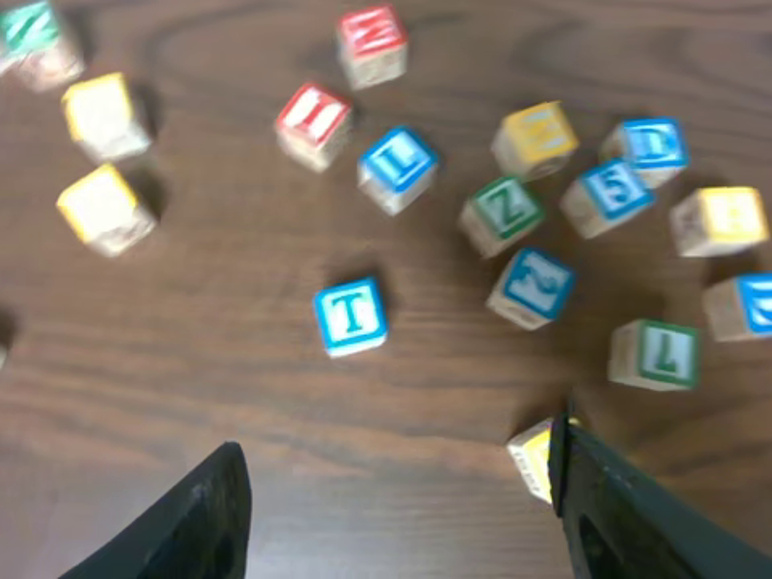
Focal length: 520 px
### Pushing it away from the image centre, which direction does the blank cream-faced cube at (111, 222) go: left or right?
left

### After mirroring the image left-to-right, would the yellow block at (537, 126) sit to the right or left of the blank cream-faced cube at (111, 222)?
left

